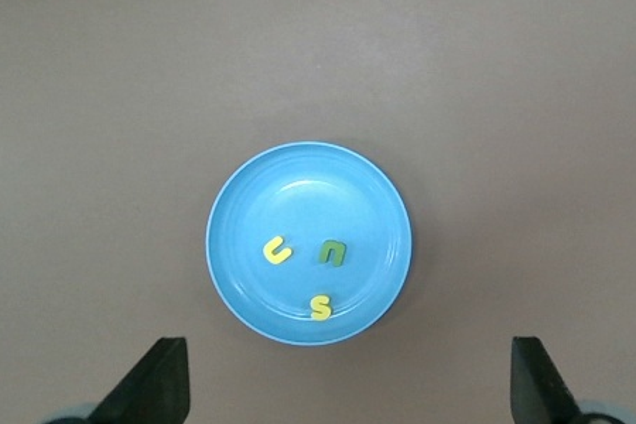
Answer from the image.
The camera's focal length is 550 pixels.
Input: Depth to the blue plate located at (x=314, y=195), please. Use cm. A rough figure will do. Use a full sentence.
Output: The range from the camera to the blue plate located at (x=314, y=195) is 55 centimetres.
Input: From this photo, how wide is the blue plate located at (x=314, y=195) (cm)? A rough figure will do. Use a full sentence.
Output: From the image, the width of the blue plate located at (x=314, y=195) is estimated at 20 centimetres.
